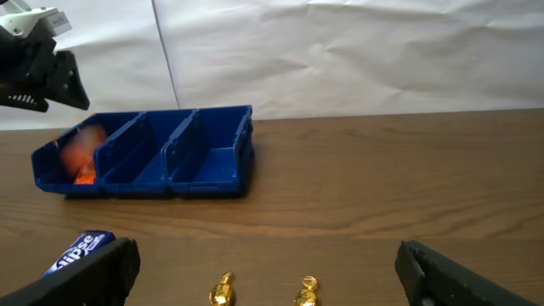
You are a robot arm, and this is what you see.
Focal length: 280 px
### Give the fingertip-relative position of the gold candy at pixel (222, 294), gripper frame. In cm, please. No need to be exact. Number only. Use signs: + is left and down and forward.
(5, 16, 9)

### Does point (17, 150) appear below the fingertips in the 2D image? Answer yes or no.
no

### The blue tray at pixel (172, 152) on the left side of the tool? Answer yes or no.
yes

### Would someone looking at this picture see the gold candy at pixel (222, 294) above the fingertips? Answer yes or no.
no

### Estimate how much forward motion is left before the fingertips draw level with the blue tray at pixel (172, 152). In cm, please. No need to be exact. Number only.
26

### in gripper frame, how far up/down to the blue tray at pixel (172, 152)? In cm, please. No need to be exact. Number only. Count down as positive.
10

